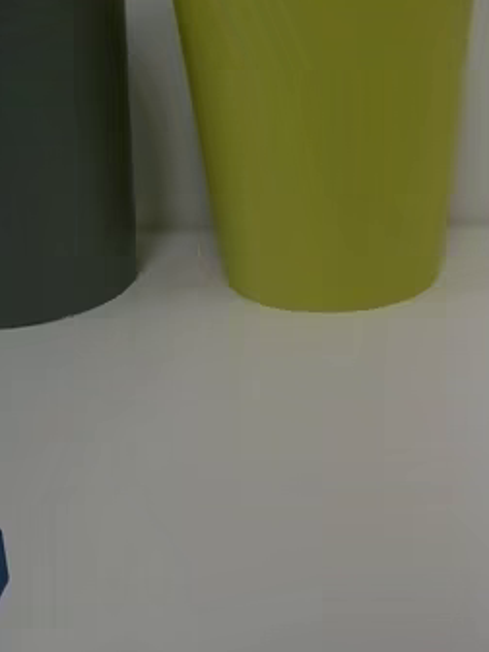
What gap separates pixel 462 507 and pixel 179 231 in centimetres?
42.1

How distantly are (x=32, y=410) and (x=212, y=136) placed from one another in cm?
20.1

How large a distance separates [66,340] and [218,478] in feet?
0.60

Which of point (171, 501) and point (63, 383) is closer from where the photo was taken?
point (171, 501)

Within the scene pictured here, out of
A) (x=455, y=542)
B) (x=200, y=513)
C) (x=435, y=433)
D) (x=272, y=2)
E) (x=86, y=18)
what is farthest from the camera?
(x=86, y=18)

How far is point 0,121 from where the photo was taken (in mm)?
444

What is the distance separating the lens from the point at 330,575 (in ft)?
0.93

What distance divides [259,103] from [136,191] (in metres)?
0.25

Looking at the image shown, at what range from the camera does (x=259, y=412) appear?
391 millimetres

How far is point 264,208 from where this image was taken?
18.73 inches

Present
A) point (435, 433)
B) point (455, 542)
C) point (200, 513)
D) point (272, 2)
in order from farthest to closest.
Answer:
1. point (272, 2)
2. point (435, 433)
3. point (200, 513)
4. point (455, 542)

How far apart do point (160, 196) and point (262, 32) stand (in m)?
0.27

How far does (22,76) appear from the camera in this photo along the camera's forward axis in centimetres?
43.6

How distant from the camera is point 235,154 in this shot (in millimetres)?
470

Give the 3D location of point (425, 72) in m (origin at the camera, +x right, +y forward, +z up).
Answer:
(0.105, 0.434, 0.147)

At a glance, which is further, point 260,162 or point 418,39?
point 260,162

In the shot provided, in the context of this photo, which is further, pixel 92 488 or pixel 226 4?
pixel 226 4

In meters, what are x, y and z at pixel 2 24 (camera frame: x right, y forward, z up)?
(-0.131, 0.418, 0.164)

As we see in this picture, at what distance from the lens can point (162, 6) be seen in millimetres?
586

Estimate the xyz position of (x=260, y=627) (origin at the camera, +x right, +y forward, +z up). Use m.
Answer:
(0.006, 0.264, -0.105)

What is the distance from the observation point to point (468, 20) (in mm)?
453

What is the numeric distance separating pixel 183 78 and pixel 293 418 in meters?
0.34

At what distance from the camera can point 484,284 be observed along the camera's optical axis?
0.52 m
